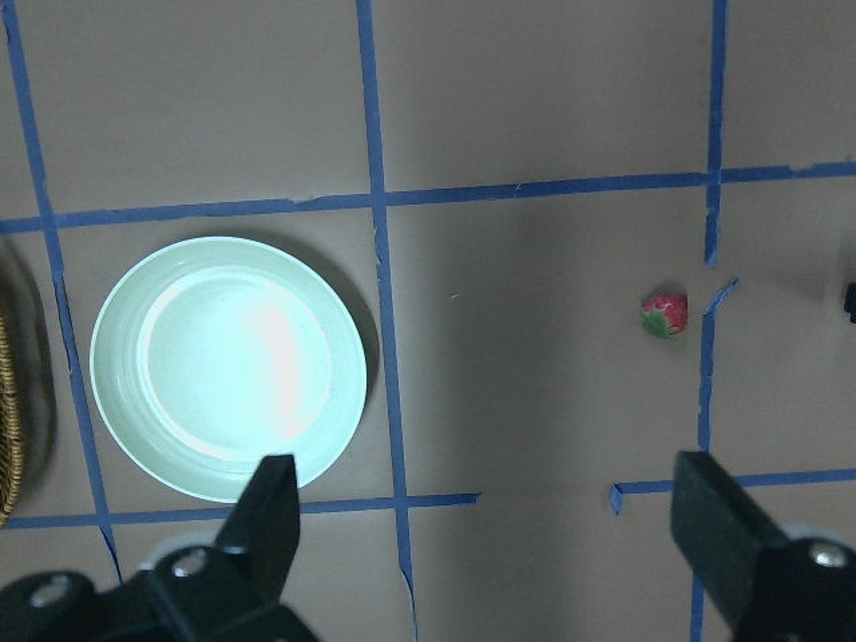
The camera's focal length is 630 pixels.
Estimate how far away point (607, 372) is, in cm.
47.5
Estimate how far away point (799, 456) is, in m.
0.493
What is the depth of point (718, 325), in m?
0.468
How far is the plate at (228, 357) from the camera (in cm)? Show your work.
True span ≈ 19.6 cm
Edge pixels: (96, 397), (358, 337)
Span in pixels = sqrt((358 - 96)^2 + (397 - 337)^2) = 269 px
Distance from the camera = focal length * true span / span in pixels = 630 * 19.6 / 269 = 45.9 cm
